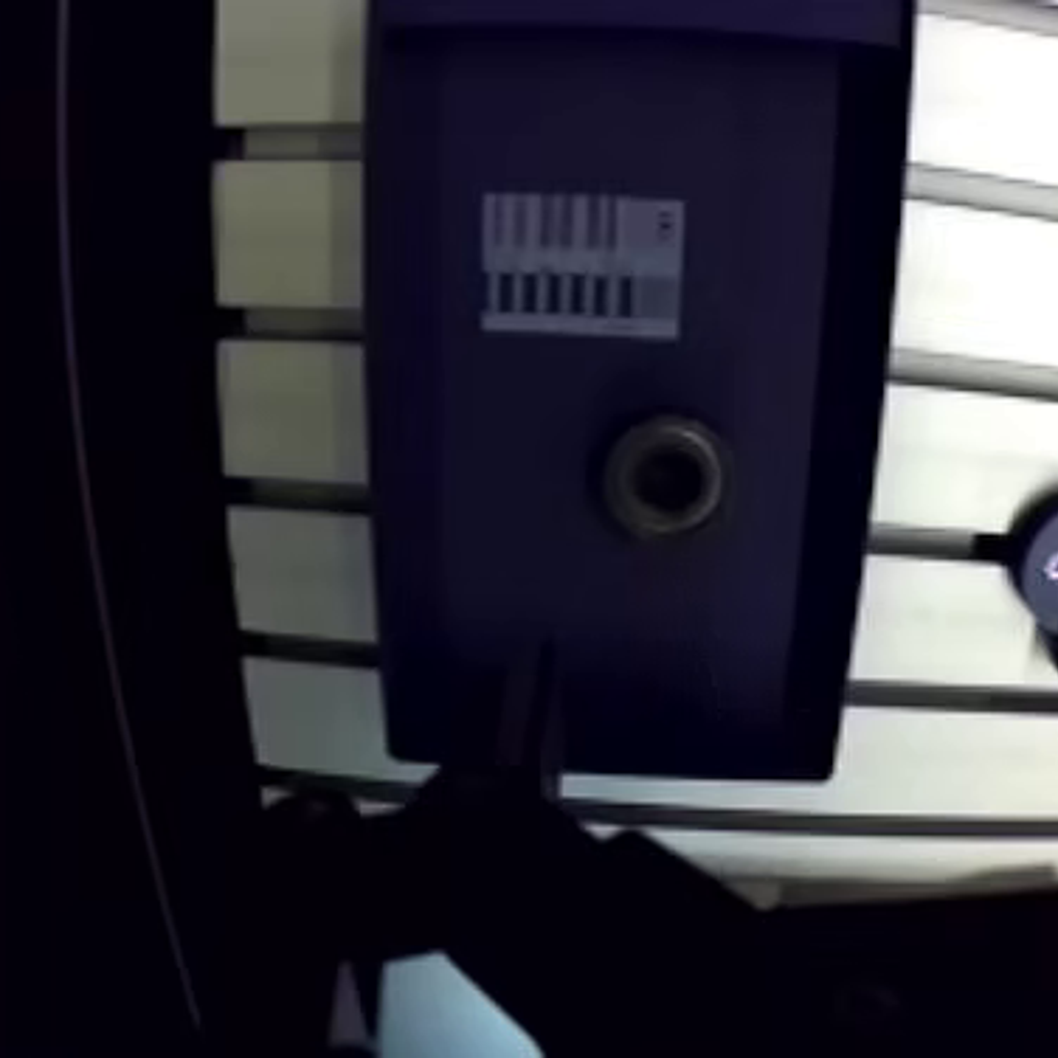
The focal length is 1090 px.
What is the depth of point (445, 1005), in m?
0.356
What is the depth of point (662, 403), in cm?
27.8
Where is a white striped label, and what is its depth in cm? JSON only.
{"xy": [581, 249], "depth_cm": 26.3}
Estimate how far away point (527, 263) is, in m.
0.265
